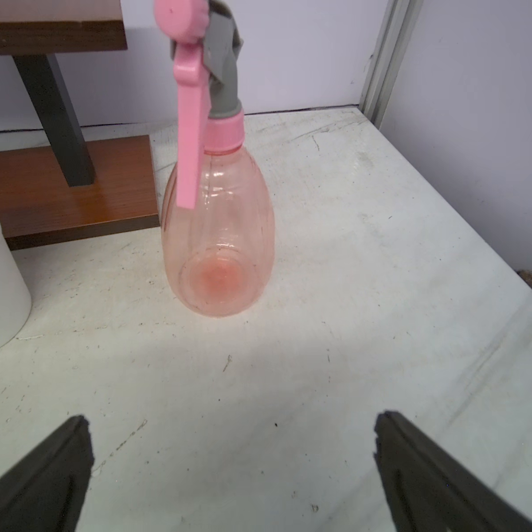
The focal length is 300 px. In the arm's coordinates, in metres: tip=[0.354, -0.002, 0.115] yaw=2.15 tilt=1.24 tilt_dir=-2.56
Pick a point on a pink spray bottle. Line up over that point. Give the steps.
Pink spray bottle: at (217, 240)
Going straight down, the gripper lands at: (231, 492)
Gap right in the picture ≈ -0.010 m
Gap up in the picture ≈ 0.108 m
Picture right, in the arm's axes = (cos(yaw), sin(yaw)) = (cos(2.15), sin(2.15)) = (-0.547, 0.837)
Picture up, in the arm's axes = (-sin(yaw), cos(yaw)) = (-0.837, -0.547)
Move = gap right · picture right + gap up · picture up = -0.010 · (-0.547, 0.837) + 0.108 · (-0.837, -0.547) = (-0.085, -0.067) m
Target = tip + move = (0.354, -0.002) + (-0.085, -0.067) = (0.269, -0.069) m
Distance to move = √((-0.085)² + (-0.067)²) = 0.108 m
Lined up already (within 0.02 m)? 0.108 ≥ 0.02, so no
